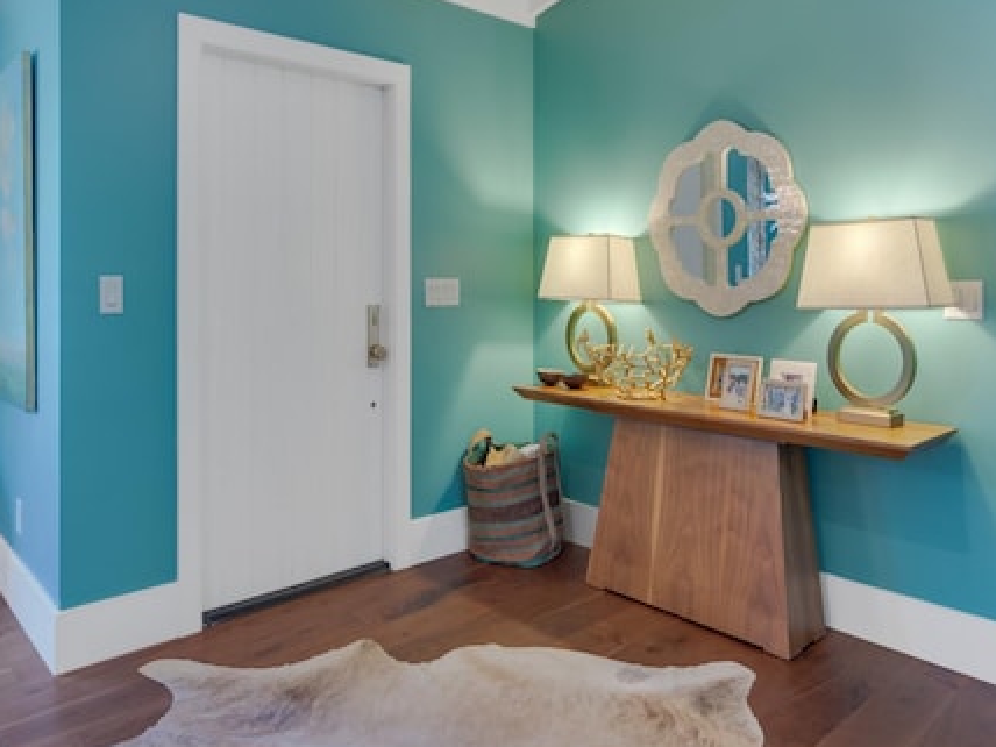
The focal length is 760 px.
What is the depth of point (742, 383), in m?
2.799
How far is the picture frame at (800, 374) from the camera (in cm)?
264.9
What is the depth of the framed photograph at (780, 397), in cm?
262.9
